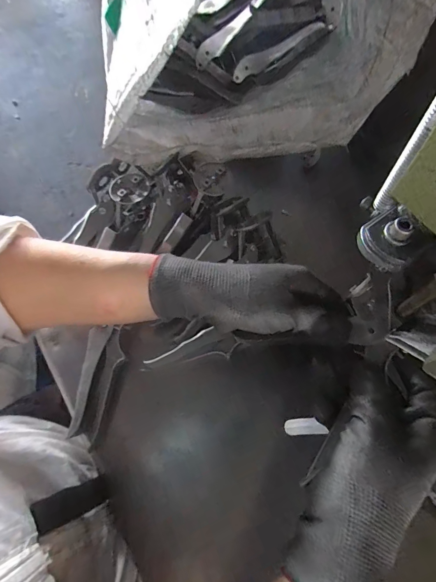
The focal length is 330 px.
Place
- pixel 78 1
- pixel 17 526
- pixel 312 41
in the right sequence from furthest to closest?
1. pixel 78 1
2. pixel 312 41
3. pixel 17 526

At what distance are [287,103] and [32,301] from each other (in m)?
0.389

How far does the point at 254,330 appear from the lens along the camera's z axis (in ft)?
0.807

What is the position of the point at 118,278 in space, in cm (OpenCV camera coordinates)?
(-7.2, -0.9, 23.8)

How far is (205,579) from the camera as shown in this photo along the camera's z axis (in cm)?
31.5

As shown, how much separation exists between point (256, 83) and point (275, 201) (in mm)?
181

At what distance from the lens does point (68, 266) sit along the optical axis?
0.240 metres

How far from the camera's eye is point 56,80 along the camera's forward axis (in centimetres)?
59.4

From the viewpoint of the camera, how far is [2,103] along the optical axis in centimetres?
55.0

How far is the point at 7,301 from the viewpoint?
0.230 metres

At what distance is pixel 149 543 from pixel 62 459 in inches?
4.56

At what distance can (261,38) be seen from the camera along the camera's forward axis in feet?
1.346

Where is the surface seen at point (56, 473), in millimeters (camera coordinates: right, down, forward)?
(-141, 158, 287)

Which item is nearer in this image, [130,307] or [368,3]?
[130,307]

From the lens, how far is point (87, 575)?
0.249 metres

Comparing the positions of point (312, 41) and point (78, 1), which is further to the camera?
point (78, 1)

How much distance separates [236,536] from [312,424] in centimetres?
14.0

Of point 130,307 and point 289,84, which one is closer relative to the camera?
point 130,307

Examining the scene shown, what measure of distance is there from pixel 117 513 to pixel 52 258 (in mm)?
247

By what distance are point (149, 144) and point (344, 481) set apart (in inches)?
16.66

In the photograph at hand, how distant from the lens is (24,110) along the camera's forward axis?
0.542m

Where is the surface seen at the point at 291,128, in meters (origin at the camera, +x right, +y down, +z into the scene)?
(0.093, -0.205, 0.417)

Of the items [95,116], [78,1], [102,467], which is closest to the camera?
[102,467]
